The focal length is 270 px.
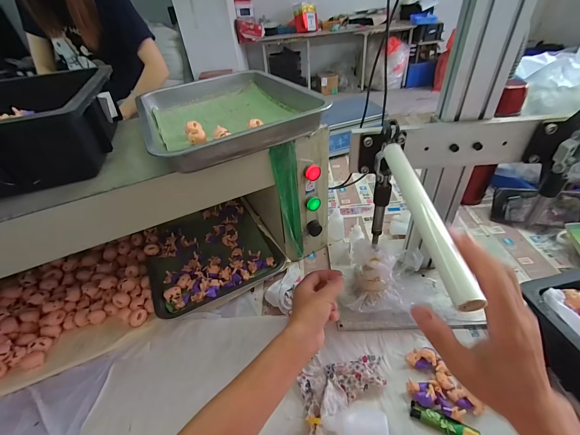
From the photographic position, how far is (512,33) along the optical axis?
291mm

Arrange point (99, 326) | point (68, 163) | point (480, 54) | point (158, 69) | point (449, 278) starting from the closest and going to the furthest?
point (449, 278) → point (480, 54) → point (68, 163) → point (99, 326) → point (158, 69)

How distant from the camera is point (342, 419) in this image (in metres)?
0.347

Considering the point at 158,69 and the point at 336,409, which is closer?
the point at 336,409

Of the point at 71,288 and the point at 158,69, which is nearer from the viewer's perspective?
the point at 71,288

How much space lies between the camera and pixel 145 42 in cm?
93.8

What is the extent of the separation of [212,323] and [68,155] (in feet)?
1.118

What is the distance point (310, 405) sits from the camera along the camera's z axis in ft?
1.260

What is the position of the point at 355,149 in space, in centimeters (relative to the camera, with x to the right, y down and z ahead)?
(9.0, -9.2, 36.9)

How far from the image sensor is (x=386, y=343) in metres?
0.444

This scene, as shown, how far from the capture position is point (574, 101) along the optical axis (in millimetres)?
565

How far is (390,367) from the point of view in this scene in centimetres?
41.6

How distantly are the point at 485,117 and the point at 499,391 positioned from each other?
0.311 m

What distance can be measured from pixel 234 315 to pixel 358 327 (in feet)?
0.745

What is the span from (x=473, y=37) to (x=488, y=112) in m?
0.096

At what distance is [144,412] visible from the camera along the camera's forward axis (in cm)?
40.0

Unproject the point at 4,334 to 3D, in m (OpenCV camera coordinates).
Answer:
(-0.493, 0.203, 0.466)

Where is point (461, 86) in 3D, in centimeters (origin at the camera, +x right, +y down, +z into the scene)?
(20.7, -15.8, 32.7)

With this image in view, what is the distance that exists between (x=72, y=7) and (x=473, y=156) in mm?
1120

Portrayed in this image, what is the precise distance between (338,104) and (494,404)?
856 millimetres

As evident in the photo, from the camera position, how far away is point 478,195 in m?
0.664

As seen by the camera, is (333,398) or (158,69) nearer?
(333,398)

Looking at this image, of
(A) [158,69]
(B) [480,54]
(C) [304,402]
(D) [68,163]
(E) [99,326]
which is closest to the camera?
(B) [480,54]
